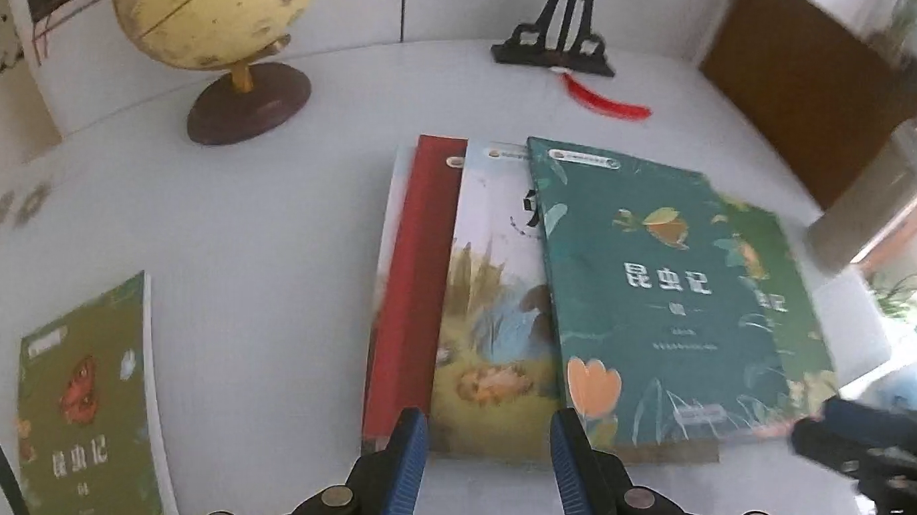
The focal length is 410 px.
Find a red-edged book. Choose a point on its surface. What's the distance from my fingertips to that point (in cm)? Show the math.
Where the fingertips would meet: pixel (484, 420), depth ≈ 13.1 cm
Red-edged book: pixel (409, 318), depth ≈ 21.7 cm
Ahead = object depth - fingertip depth = 21.7 - 13.1 = 8.6 cm
Right of the fingertips ≈ -4.0 cm
Down from the fingertips ≈ -3.2 cm
Straight-line distance = √(ahead² + right² + down²) = √(8.6² + (-4.0)² + (-3.2)²) = 10.0 cm
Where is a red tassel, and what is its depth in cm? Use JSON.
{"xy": [609, 107], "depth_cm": 40.4}
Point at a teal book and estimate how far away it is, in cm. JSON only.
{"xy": [669, 358], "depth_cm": 21.8}
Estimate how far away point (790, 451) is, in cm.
23.9
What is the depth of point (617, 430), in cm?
19.2
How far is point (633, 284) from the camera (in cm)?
23.8
